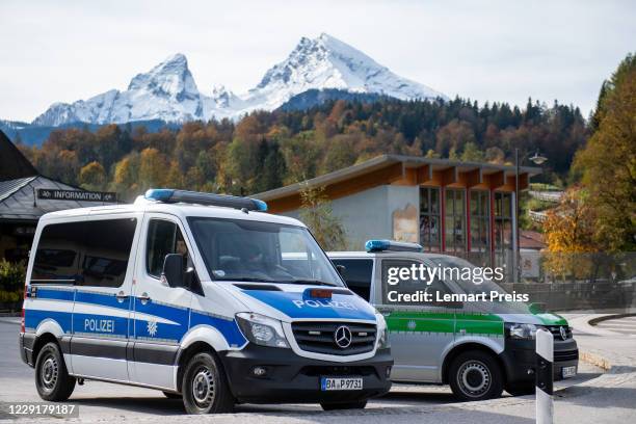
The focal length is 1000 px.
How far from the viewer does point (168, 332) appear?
10.6m

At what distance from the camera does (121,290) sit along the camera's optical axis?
37.8 ft

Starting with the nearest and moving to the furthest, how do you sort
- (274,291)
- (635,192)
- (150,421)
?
1. (150,421)
2. (274,291)
3. (635,192)

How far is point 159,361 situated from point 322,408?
250 centimetres

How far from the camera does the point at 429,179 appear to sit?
48.2m

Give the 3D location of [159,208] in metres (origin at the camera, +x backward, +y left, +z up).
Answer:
(-11.41, 1.81, 0.04)

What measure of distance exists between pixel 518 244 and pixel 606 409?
42.7 meters

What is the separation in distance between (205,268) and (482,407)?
3.46 m

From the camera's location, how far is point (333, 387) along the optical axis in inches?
393

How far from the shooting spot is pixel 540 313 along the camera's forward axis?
544 inches

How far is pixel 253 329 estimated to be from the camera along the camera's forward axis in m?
9.82

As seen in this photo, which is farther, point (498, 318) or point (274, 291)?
point (498, 318)

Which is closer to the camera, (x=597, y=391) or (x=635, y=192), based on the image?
(x=597, y=391)

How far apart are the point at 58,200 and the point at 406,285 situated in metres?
36.2

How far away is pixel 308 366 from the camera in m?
9.88

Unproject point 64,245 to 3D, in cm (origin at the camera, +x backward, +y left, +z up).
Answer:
(-1281, 325, -43)

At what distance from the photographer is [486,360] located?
42.8 ft

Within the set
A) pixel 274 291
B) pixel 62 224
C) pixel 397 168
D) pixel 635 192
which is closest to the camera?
pixel 274 291

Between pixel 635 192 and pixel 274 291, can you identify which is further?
pixel 635 192

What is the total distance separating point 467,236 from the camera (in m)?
51.9

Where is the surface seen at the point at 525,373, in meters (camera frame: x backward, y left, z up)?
(-12.88, -2.68, -2.09)

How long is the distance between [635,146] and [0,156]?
42195 mm

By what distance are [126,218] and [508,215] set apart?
151ft
